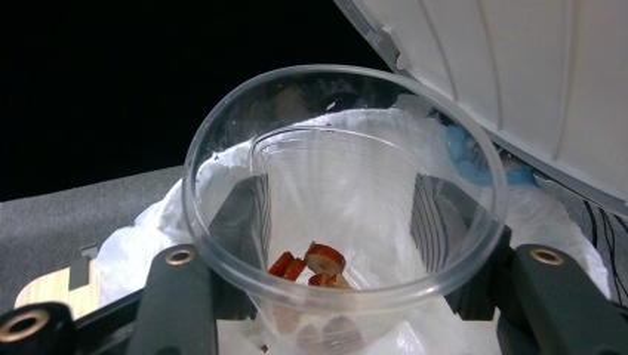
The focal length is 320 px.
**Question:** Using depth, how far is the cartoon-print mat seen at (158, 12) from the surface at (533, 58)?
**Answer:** I'd need a view that shows the cartoon-print mat, and this one doesn't.

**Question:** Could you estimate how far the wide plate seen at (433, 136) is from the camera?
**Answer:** I can't find the wide plate in this picture.

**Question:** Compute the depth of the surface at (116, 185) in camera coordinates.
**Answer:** It's 52.5 inches away.

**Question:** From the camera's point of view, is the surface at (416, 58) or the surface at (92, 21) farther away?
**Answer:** Probably the surface at (92, 21).

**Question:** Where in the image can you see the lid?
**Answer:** (519, 74)

